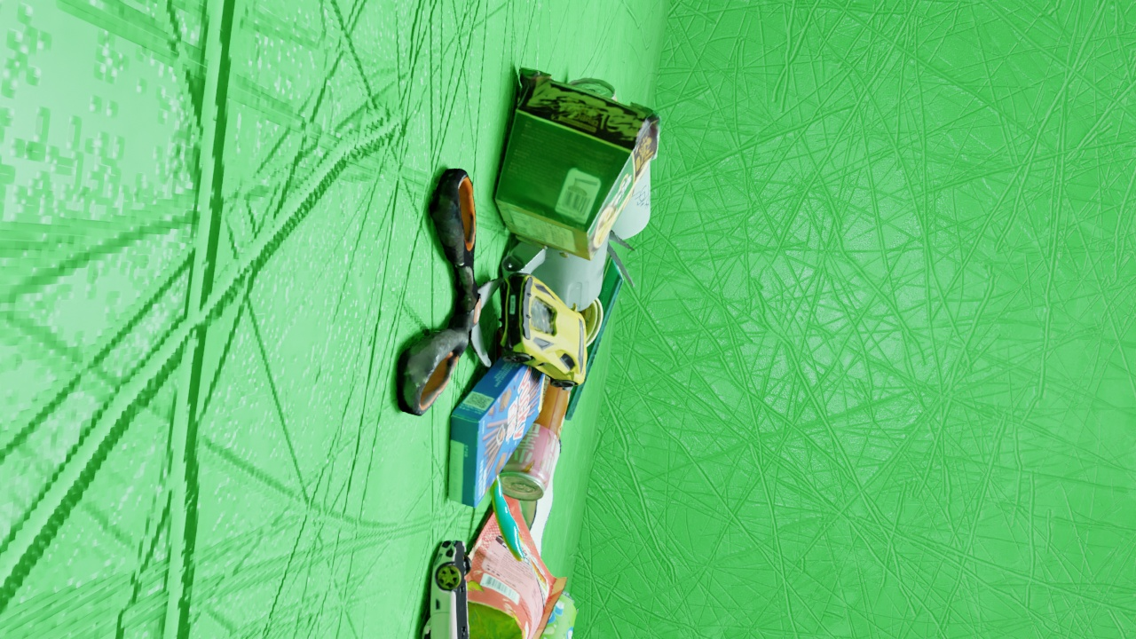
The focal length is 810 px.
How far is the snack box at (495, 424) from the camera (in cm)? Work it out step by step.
Edge pixels: (533, 369), (448, 498)
Actual size ≈ 13.1 cm
Size in pixels = √((533 − 448)² + (498 − 369)²) = 154 px
Distance from the camera = focal length × actual size / size in pixels = 810 × 13.1 / 154 = 68.9 cm
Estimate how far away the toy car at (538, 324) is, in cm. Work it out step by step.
Edge pixels: (511, 275), (580, 384)
Actual size ≈ 10.8 cm
Size in pixels = √((580 − 511)² + (384 − 275)²) = 129 px
Distance from the camera = focal length × actual size / size in pixels = 810 × 10.8 / 129 = 67.8 cm
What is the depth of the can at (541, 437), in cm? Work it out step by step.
Edge pixels: (570, 389), (512, 497)
Actual size ≈ 13.2 cm
Size in pixels = √((570 − 512)² + (497 − 389)²) = 123 px
Distance from the camera = focal length × actual size / size in pixels = 810 × 13.2 / 123 = 86.9 cm
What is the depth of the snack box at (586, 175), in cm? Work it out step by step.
Edge pixels: (598, 94), (549, 247)
Actual size ≈ 12.9 cm
Size in pixels = √((598 − 549)² + (247 − 94)²) = 161 px
Distance from the camera = focal length × actual size / size in pixels = 810 × 12.9 / 161 = 64.9 cm
